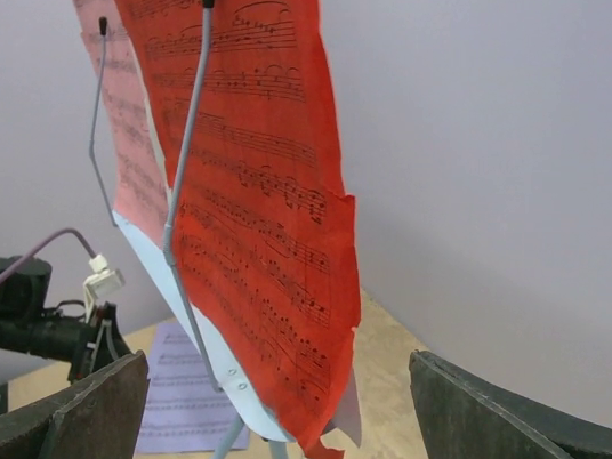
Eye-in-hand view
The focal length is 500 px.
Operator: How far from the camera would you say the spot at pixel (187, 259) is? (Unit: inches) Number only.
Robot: 12.8
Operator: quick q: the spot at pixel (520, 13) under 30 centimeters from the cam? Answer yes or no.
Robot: No
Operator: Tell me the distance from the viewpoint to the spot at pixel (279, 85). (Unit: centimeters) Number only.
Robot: 16.1
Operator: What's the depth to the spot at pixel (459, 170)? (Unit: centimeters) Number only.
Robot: 69.6
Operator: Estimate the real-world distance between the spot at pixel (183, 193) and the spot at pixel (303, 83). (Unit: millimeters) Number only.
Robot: 181
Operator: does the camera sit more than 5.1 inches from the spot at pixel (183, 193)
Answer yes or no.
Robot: Yes
